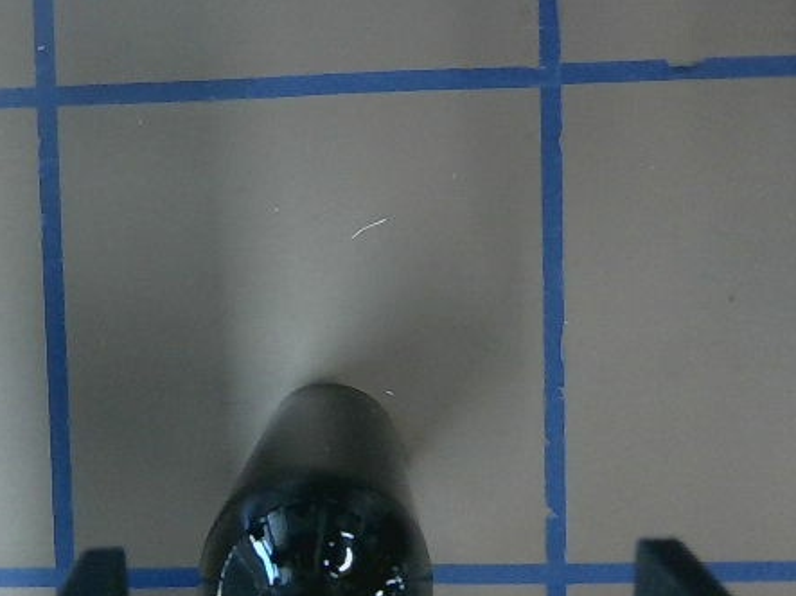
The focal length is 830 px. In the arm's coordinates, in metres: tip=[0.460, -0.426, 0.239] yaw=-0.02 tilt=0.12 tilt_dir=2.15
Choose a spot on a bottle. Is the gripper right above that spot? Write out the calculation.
Bottle: pixel (315, 560)
Spot straight below the gripper: (374, 380)
Gap right in the picture ~ -0.017 m
Gap up in the picture ~ -0.026 m
Picture right, in the arm's axes = (cos(yaw), sin(yaw)) = (cos(-0.02), sin(-0.02)) = (1.000, -0.020)
Picture up, in the arm's axes = (-sin(yaw), cos(yaw)) = (0.020, 1.000)
Move = gap right * picture right + gap up * picture up = -0.017 * (1.000, -0.020) + (-0.026) * (0.020, 1.000) = (-0.018, -0.026) m
Goal = tip + move = (0.460, -0.426) + (-0.018, -0.026) = (0.442, -0.452) m
Distance to move = sqrt((-0.018)**2 + (-0.026)**2) = 0.032 m
Lined up (within 0.02 m)? 0.032 >= 0.02, so no
